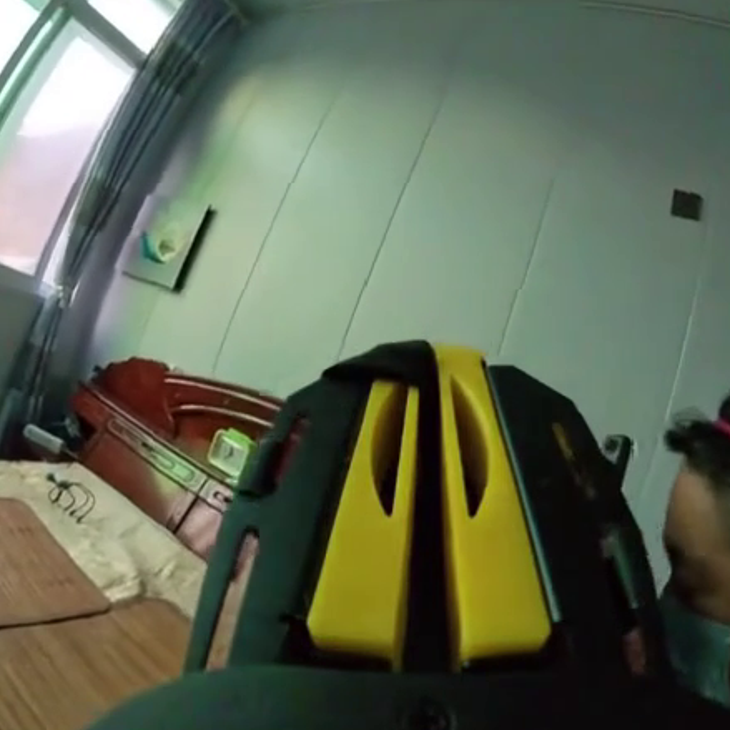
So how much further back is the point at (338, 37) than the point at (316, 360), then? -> 43 centimeters
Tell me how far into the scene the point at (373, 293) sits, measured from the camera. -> 190 centimeters
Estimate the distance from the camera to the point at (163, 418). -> 216 centimeters
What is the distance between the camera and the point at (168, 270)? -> 243 centimeters
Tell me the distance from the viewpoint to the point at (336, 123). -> 219 centimeters
